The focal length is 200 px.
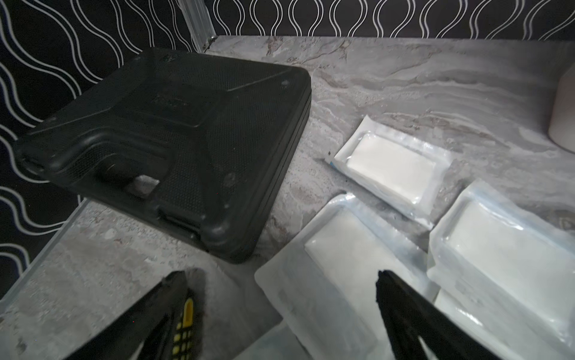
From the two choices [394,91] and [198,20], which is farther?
[198,20]

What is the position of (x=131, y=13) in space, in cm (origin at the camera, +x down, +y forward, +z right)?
(-21.3, 29.1, -22.0)

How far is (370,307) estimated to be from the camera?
14.2 centimetres

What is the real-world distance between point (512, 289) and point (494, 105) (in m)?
0.214

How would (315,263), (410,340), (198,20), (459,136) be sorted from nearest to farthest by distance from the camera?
(410,340), (315,263), (459,136), (198,20)

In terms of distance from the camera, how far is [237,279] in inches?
6.30

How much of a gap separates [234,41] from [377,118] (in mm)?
329

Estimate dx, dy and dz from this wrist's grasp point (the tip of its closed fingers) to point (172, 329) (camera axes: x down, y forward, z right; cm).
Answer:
(1.3, -0.9, -4.8)

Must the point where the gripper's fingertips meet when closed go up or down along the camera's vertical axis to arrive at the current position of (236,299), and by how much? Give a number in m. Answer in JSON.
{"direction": "down", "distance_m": 0.041}

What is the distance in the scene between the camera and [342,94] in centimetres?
28.6

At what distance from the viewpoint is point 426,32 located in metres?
0.380

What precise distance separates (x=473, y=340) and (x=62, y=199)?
0.314m

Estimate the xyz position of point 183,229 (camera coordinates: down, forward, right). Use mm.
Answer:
(37, 135, -67)

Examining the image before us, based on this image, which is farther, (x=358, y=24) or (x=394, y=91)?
(x=358, y=24)

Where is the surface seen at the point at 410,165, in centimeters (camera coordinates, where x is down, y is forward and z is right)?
(-0.5, 20.4, 12.9)

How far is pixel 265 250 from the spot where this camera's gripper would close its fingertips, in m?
0.079

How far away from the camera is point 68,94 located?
225 mm

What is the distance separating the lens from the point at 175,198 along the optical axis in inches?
5.37

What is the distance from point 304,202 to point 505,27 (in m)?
0.476

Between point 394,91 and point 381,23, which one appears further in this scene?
point 381,23

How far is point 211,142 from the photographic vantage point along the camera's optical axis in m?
0.170

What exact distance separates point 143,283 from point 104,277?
0.137 ft

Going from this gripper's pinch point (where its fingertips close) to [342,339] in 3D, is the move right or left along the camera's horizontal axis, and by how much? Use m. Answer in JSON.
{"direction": "right", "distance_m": 0.039}

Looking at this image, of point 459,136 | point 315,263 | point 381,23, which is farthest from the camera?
point 381,23

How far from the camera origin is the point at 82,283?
6.95 inches

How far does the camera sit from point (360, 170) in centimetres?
20.8

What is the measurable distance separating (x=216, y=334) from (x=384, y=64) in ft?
1.258
